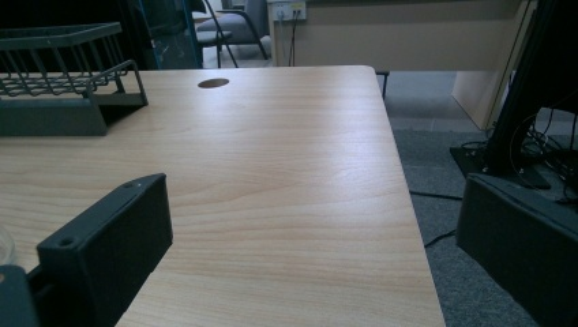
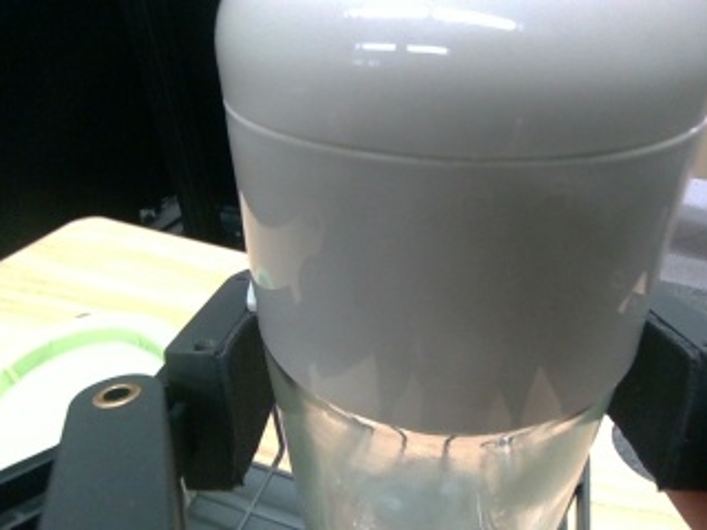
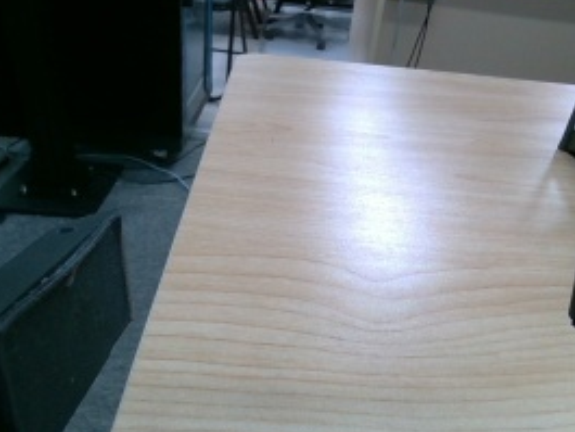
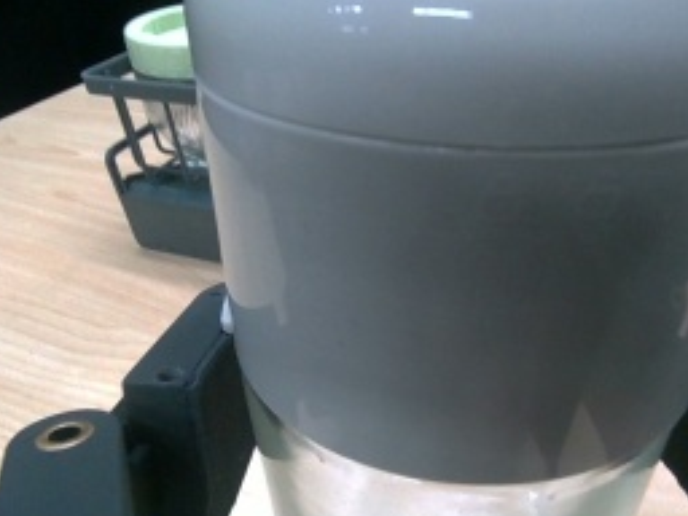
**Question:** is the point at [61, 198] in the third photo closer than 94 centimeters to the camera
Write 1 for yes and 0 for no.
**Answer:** 0

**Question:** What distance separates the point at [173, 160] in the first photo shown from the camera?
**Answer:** 27.2 centimeters

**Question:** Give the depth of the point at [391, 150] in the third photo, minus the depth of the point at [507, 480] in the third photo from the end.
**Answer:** 25.5 centimeters

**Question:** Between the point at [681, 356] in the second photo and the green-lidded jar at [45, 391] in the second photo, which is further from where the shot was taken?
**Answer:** the green-lidded jar at [45, 391] in the second photo

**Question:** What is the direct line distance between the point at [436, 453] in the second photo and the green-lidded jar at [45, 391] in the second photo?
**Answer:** 17.6 centimeters

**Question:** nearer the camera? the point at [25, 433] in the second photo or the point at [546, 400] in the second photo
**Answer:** the point at [546, 400] in the second photo

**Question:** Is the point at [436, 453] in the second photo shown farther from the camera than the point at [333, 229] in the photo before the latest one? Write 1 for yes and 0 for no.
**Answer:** 0

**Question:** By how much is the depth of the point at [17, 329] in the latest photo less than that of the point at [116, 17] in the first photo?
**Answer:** 103.3 centimeters

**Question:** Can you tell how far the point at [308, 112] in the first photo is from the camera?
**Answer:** 34.5 centimeters

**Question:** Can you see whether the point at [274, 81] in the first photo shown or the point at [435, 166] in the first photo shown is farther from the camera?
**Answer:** the point at [435, 166] in the first photo shown

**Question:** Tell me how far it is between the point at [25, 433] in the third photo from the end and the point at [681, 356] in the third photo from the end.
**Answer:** 19.3 centimeters

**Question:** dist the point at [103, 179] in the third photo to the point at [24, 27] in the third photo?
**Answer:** 47.3 centimeters

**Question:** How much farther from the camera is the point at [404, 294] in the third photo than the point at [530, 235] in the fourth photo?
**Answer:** 15.8 centimeters

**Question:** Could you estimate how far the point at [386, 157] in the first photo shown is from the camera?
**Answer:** 25.4 centimeters

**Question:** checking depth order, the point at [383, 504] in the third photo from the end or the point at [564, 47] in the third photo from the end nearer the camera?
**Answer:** the point at [564, 47] in the third photo from the end

